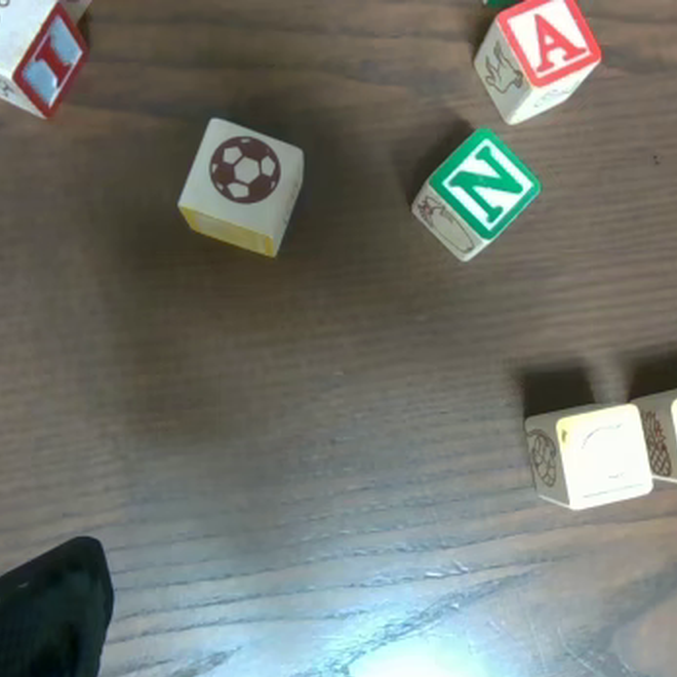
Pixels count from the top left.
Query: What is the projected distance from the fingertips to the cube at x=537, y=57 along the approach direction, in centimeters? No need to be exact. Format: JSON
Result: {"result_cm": 17}
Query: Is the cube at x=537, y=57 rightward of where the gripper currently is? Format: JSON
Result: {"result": true}
